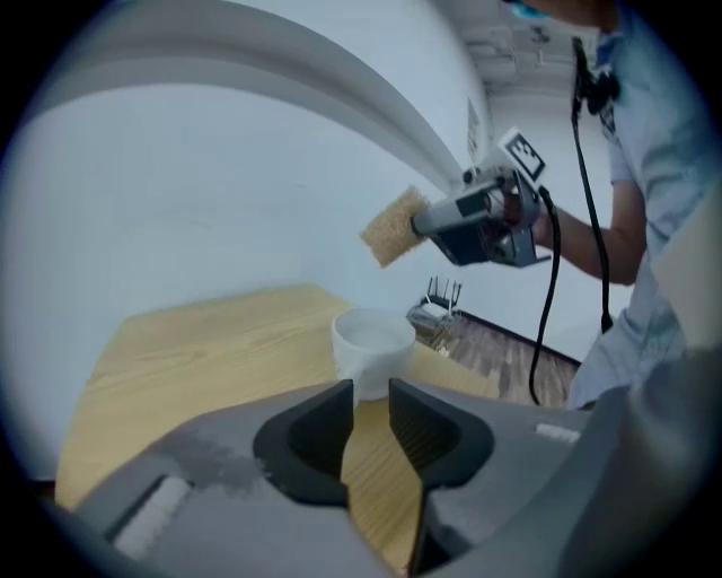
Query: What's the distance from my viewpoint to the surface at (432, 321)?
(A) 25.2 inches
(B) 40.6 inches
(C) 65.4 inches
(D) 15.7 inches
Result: C
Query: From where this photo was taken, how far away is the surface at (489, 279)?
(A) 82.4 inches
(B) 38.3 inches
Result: A
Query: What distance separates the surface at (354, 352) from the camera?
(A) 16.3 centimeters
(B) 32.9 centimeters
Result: A
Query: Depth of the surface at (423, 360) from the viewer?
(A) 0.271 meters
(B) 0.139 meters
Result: A
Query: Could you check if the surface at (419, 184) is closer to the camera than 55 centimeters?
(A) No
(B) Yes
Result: A
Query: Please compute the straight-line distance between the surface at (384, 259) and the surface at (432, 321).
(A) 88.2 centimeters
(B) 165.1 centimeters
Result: B
